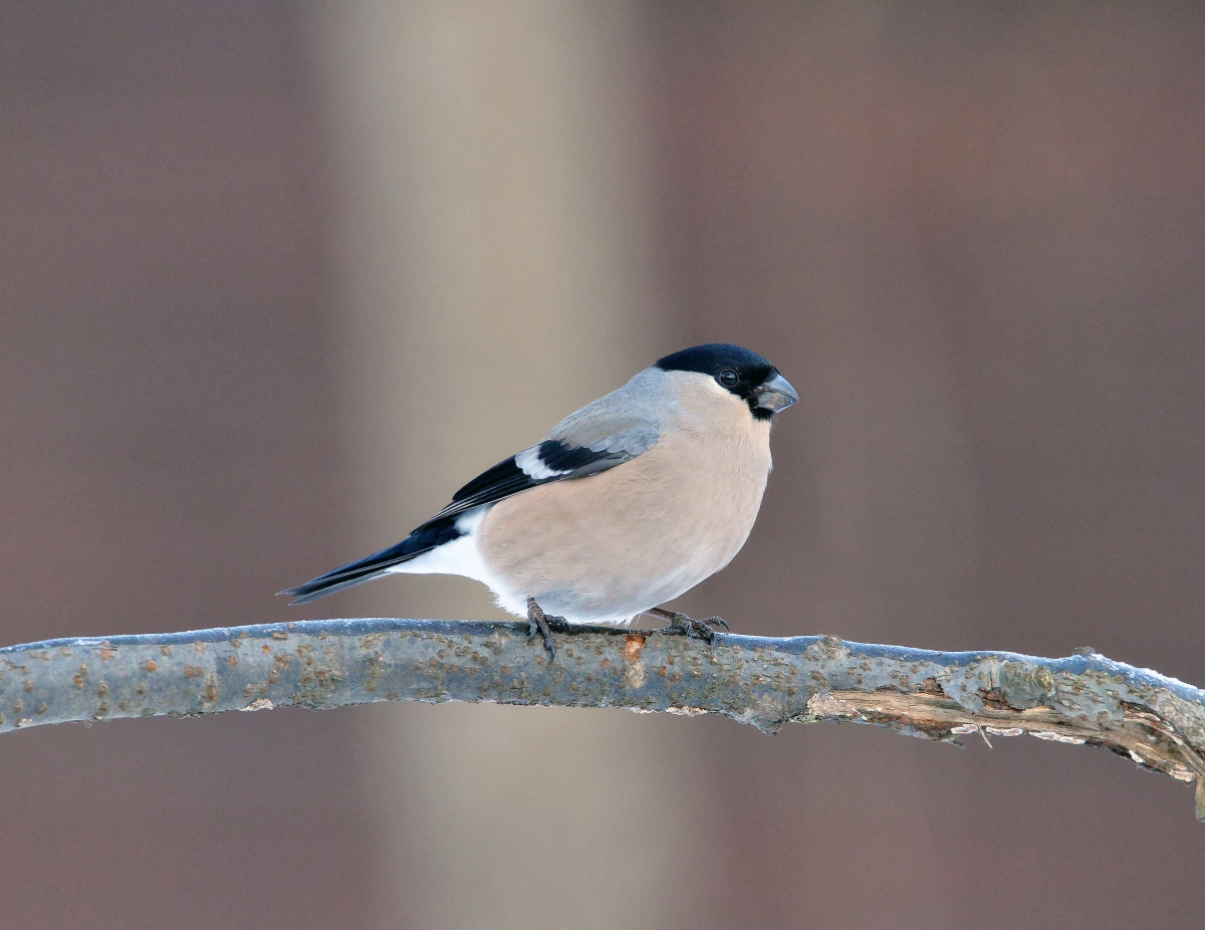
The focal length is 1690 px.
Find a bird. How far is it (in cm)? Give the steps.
Pixel: (610, 502)
Opposite edges: (295, 600), (797, 398)
Apparent span = √((797 − 295)² + (600 − 398)²) = 541 px
Actual span ≈ 14.8 cm
Distance from the camera = focal length × actual span / apparent span = 1690 × 14.8 / 541 = 46.2 cm
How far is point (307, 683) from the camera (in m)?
0.389
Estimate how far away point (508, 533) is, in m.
0.460
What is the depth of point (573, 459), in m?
0.467
